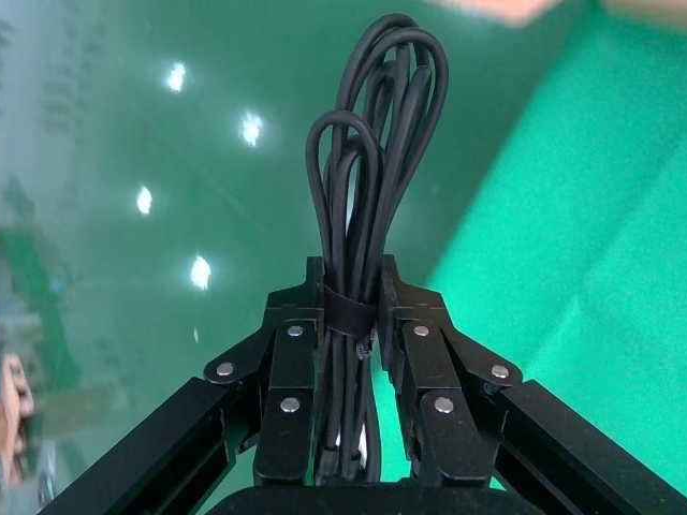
Input: The point at (269, 362) and the point at (337, 363): how much farther off is the second one? Use cm.
Output: 3.4
Input: Need the farther of the point at (554, 407) and the point at (341, 376) from the camera.
Output: point at (341, 376)
Input: Is the point at (297, 298) located more distant from the camera compared to the point at (302, 403)?
Output: yes
Input: Please report the distance between the lens and the point at (406, 50). Use cm.
Output: 13.6
